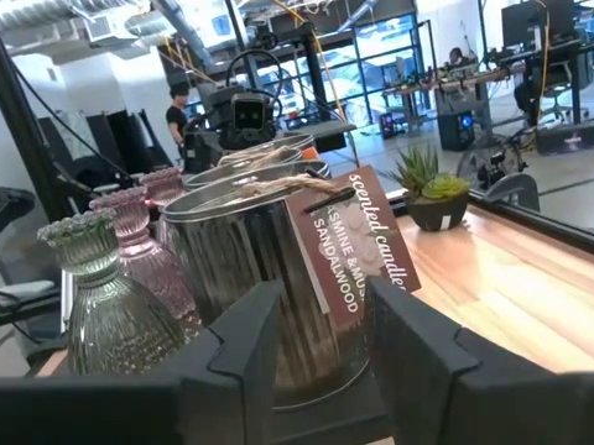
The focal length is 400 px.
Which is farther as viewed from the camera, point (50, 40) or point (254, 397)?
point (50, 40)

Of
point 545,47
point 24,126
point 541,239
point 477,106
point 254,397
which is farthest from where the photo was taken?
point 477,106

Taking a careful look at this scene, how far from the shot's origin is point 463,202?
0.652 meters

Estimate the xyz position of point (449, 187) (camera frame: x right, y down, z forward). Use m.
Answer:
(0.249, -0.057, 0.660)

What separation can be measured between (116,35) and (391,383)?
4477mm

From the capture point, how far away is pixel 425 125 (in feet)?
14.756

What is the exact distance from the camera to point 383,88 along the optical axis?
441.3cm

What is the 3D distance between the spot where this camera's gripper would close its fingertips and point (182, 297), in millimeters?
205

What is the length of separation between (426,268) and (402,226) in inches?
7.17

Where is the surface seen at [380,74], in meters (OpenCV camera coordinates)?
(0.906, -1.611, 4.393)

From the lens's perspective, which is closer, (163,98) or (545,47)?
(545,47)

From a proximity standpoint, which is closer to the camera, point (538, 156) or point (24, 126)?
point (24, 126)

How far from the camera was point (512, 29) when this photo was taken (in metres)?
3.638

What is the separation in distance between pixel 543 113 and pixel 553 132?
29.7cm

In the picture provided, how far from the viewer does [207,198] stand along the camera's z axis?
0.665ft

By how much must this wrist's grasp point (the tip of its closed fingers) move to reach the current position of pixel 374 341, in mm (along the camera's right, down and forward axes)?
(11, 9, -13)

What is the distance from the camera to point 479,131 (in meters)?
3.915

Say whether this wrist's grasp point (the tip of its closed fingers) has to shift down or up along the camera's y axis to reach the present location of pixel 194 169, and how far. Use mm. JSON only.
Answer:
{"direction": "up", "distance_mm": 91}

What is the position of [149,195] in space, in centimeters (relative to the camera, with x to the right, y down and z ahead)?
(-12.8, -2.3, 34.2)

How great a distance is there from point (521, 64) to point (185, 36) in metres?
3.149

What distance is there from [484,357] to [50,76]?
485.9cm

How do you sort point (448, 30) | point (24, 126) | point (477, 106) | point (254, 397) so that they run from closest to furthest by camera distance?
point (254, 397) < point (24, 126) < point (477, 106) < point (448, 30)

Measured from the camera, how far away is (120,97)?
161.60 inches

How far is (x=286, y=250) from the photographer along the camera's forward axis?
6.63 inches

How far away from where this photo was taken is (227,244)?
17.5 centimetres

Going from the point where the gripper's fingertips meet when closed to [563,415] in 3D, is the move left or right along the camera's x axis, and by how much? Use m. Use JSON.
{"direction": "right", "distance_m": 0.020}
